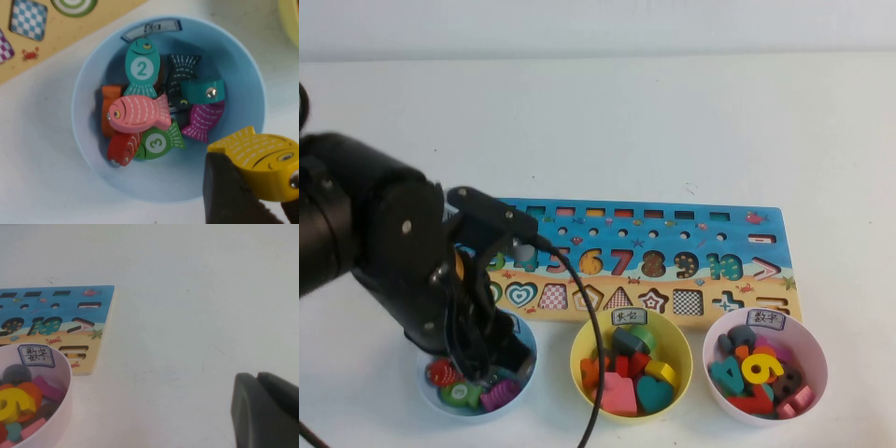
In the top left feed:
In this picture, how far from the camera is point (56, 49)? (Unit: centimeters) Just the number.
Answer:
21.3
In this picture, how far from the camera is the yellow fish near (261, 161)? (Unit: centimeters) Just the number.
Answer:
9.8
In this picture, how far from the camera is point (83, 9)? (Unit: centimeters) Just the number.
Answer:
20.9
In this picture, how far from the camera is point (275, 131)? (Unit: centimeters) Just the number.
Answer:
23.3
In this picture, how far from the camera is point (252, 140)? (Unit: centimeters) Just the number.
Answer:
11.4
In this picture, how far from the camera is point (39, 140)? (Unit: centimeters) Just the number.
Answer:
22.8
